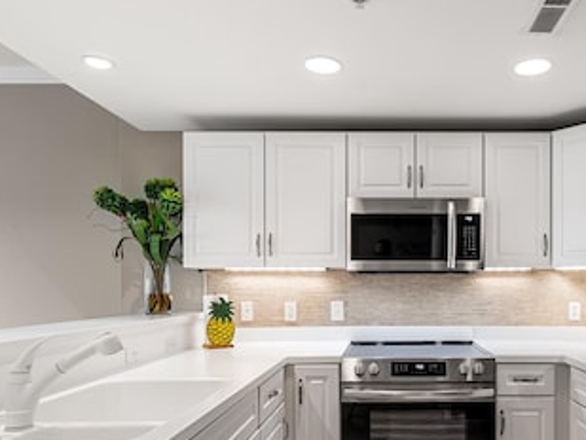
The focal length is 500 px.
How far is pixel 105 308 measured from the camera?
3.53 m

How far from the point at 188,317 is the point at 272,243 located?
661 mm

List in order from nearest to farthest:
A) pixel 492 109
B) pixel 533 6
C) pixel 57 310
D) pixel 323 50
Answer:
pixel 533 6 < pixel 323 50 < pixel 492 109 < pixel 57 310

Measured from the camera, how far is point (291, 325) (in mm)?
3190

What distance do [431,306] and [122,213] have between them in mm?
1893

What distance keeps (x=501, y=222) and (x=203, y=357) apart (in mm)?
1818

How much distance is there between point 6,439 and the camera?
1.34 m

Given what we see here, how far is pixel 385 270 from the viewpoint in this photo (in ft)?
9.18

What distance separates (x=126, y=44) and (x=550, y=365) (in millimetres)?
2428

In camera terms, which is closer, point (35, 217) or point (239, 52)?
point (239, 52)

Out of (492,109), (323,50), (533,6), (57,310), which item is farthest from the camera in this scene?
(57,310)

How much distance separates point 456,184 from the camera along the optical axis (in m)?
2.85

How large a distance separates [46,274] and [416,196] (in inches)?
96.5

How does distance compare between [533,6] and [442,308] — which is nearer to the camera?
[533,6]

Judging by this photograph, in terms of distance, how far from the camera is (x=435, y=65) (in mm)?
2286

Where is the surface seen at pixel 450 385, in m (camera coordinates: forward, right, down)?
(2.32, 0.79, 0.83)

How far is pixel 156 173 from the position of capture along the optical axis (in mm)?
3558

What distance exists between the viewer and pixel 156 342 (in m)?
2.72

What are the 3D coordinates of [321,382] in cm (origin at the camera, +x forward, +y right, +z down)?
(250, 16, 84)

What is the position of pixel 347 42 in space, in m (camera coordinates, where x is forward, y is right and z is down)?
(2.17, 0.25, -0.71)

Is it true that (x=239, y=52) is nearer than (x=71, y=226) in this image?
Yes

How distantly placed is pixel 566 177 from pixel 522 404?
4.33 feet

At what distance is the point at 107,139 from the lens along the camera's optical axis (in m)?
3.68
